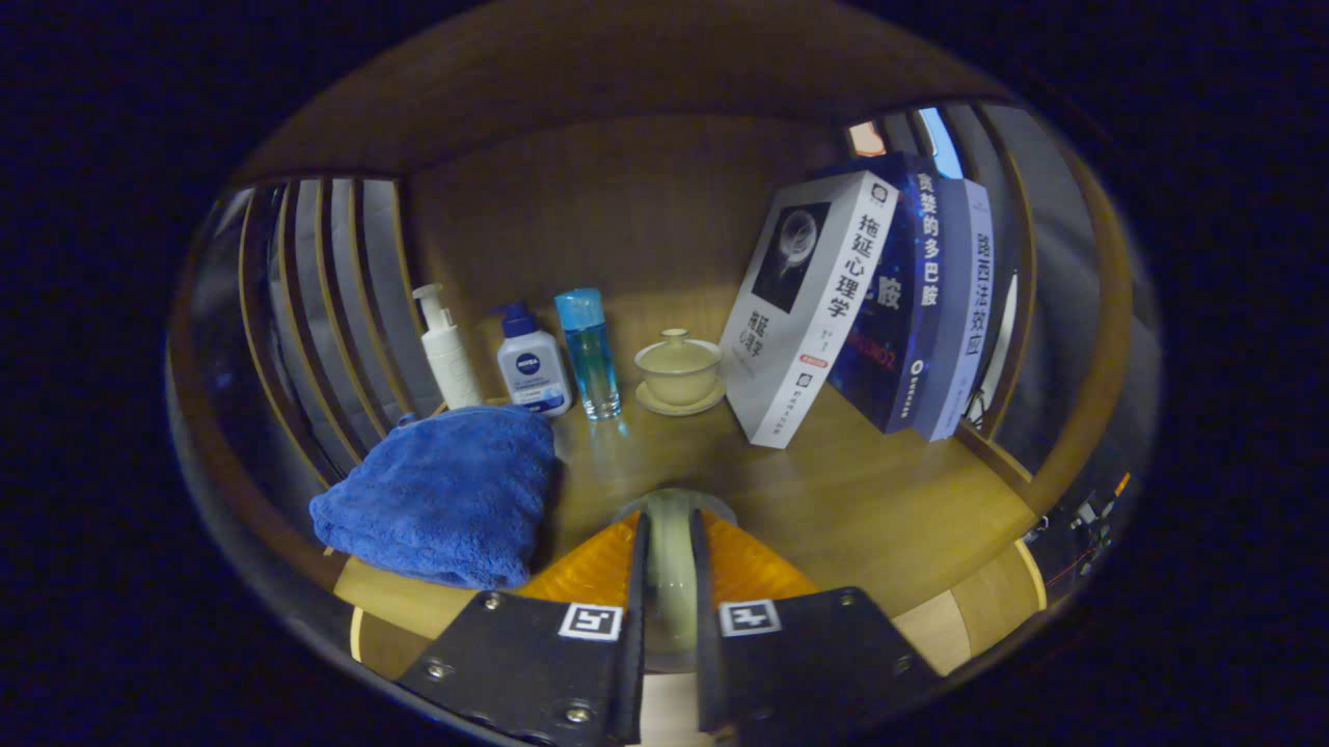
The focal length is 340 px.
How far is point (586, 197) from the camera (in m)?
0.29
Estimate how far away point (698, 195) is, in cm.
30.5
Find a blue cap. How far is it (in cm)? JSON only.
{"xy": [578, 304], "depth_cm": 26.4}
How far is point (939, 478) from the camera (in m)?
0.19
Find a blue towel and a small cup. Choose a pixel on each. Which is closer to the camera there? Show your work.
Blue towel: at (431, 512), depth ≈ 14.0 cm
Small cup: at (676, 361), depth ≈ 28.9 cm
Depths: 14.0 < 28.9
Closer to the camera: blue towel
